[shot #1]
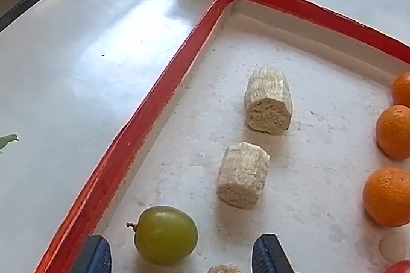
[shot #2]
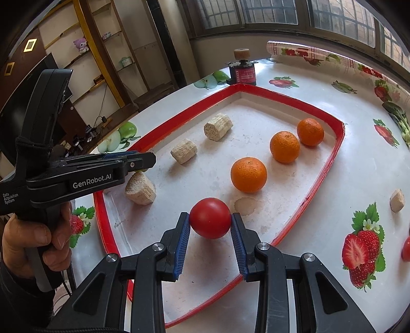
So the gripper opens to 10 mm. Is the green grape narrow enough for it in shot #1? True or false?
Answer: False
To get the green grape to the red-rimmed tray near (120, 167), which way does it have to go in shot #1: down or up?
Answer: up
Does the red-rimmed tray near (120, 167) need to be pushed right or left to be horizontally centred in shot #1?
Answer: right
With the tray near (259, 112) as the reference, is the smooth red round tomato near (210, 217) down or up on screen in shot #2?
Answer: down
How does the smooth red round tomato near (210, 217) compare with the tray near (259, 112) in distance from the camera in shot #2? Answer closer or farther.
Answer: closer
